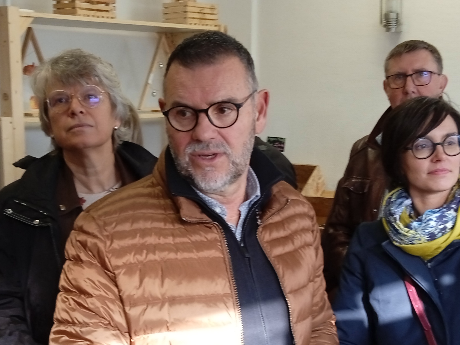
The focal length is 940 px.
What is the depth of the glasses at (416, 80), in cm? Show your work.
Opposite edges: (384, 81), (440, 73)
Actual size ~ 16.8 cm
Size in pixels = sqrt((440 - 384)**2 + (81 - 73)**2) = 57 px
Depth = focal length * actual size / size in pixels = 940 * 16.8 / 57 = 277.1 cm
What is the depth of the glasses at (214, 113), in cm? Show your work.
Opposite edges: (162, 111), (243, 105)
Actual size ~ 13.5 cm
Size in pixels = sqrt((243 - 162)**2 + (111 - 105)**2) = 81 px
Depth = focal length * actual size / size in pixels = 940 * 13.5 / 81 = 156.7 cm
